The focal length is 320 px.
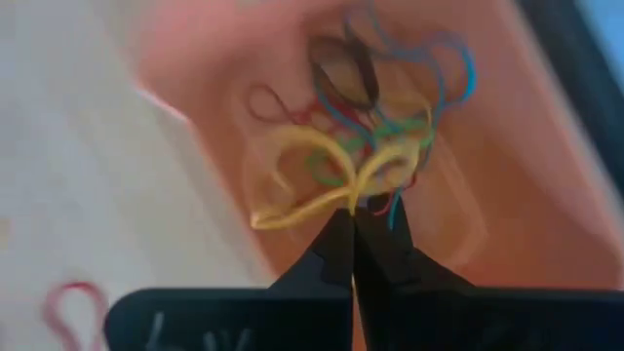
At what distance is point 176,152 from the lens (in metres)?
0.199

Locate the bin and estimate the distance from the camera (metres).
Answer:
[507, 224], 0.205 metres

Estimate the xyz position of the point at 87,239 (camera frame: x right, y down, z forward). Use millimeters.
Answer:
(-140, 41, 197)

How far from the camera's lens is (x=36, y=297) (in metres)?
0.197

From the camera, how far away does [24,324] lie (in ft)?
0.645

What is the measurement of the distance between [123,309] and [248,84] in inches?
7.04

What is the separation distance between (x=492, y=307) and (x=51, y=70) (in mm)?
254

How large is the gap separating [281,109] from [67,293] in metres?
0.177

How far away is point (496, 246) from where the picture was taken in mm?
205

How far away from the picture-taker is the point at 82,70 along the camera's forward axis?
0.196 m

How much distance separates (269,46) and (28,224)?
0.187 metres

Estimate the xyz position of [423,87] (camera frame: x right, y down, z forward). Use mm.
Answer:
(71, -55, 199)

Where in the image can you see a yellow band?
[312, 195]

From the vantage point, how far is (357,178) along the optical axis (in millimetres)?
196

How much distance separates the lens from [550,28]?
0.663 feet

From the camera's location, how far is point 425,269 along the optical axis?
6.5 centimetres
